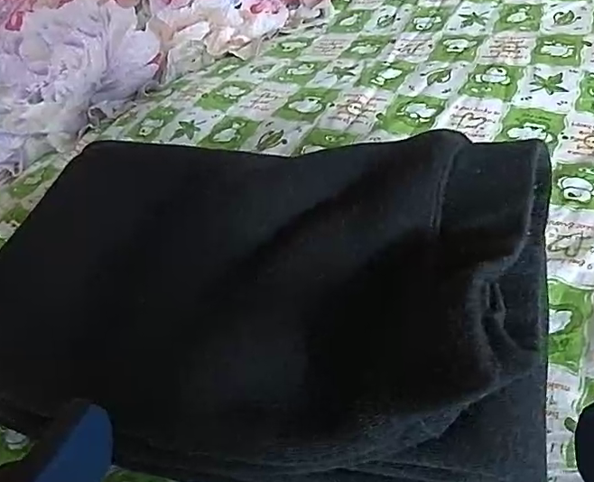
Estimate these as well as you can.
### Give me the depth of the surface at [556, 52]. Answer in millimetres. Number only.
348

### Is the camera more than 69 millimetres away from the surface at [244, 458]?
yep

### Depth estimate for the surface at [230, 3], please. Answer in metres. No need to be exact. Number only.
0.51

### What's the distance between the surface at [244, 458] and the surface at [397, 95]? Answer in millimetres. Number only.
281

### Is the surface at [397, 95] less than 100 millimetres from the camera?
nope

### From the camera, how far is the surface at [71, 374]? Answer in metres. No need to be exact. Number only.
0.18

